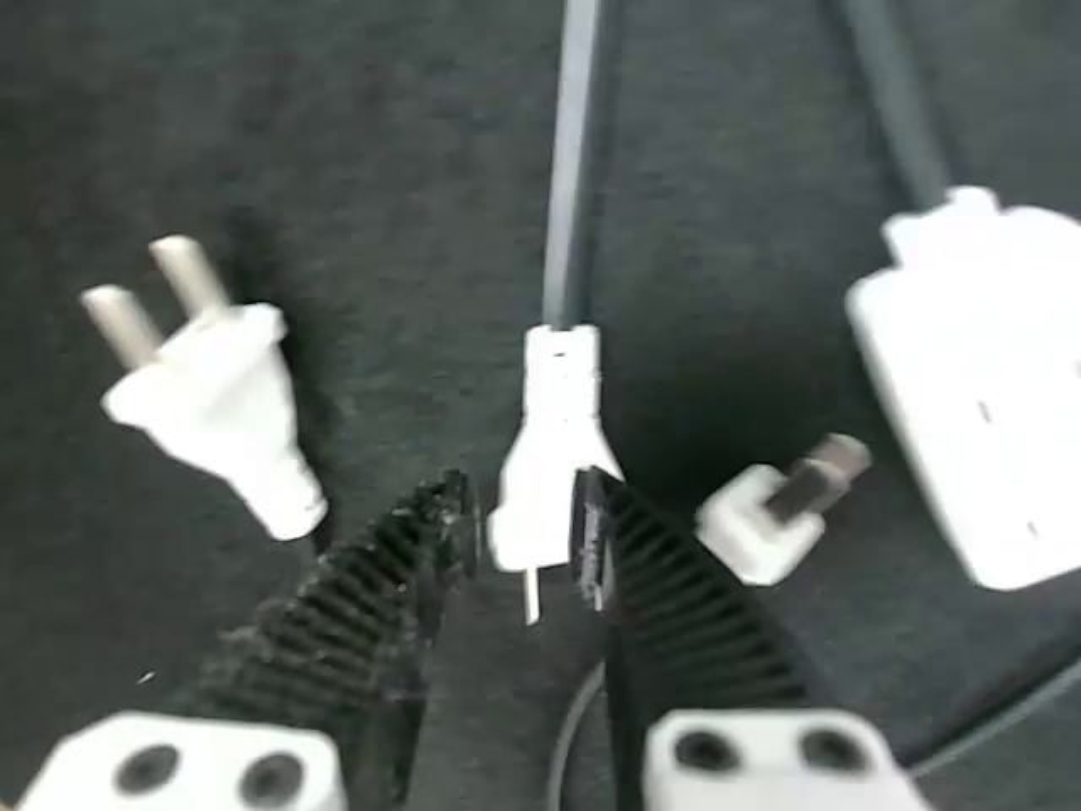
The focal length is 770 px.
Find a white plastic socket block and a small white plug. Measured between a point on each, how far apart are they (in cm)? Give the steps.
White plastic socket block: at (966, 328), depth ~ 9.6 cm
Small white plug: at (208, 392), depth ~ 11.1 cm
Difference across the image ~ 10.1 cm
Depth difference = 11.1 - 9.6 = 1.5 cm
Straight-line distance = sqrt(difference across the image**2 + depth difference**2) = sqrt(10.1**2 + 1.5**2) = 10.2 cm
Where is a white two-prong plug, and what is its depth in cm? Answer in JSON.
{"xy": [760, 524], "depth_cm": 11.7}
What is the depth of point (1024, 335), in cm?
9.5
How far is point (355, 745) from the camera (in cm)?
7.9
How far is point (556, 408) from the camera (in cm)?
11.9
